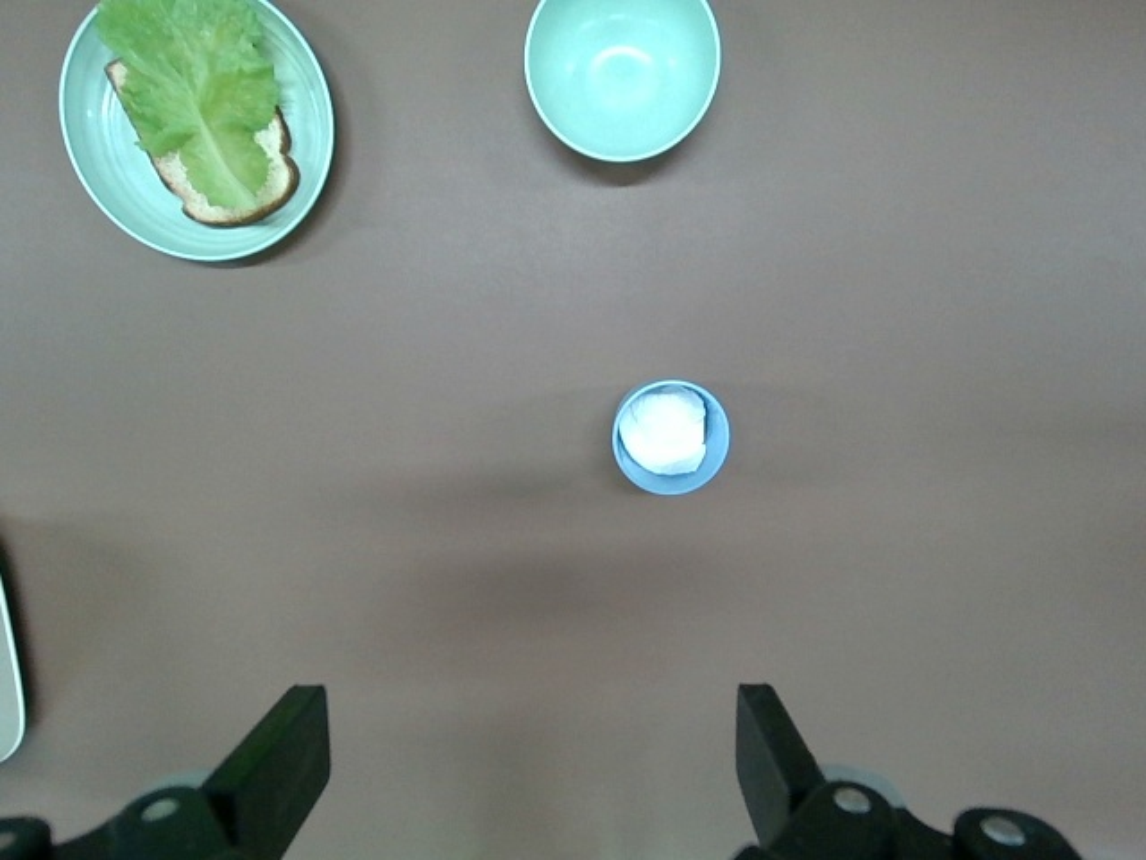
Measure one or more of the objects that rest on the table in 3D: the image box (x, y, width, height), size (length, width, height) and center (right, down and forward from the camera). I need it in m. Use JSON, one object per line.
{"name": "small blue cup", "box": [612, 380, 119, 114], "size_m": [0.083, 0.081, 0.067], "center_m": [0.073, 0.003, 0.538]}

